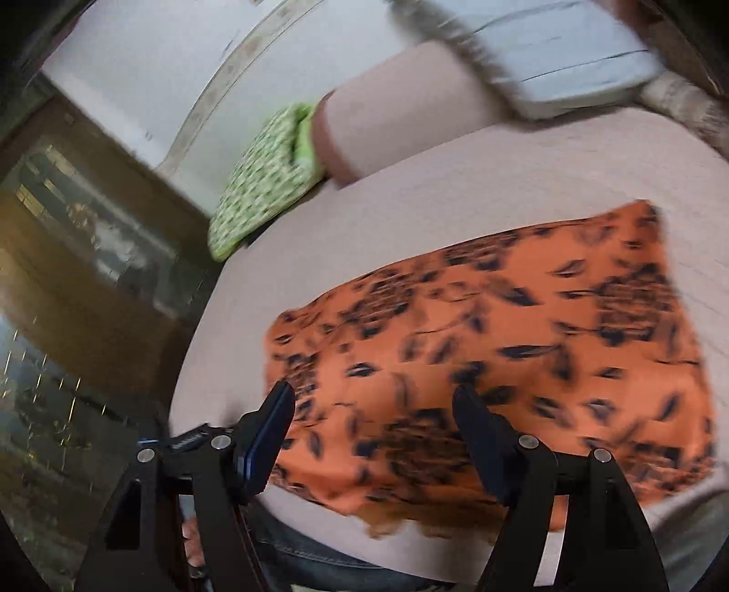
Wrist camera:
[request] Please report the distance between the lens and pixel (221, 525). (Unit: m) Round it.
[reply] 0.04 m.
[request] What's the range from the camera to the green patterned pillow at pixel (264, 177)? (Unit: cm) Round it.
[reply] 65 cm.
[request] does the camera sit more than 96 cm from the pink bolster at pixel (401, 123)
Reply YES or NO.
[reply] NO.
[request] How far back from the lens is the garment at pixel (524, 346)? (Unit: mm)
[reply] 182 mm.
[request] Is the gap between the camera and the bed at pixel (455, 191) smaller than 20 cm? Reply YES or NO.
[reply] NO.
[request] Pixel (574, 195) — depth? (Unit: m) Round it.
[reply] 0.24 m.
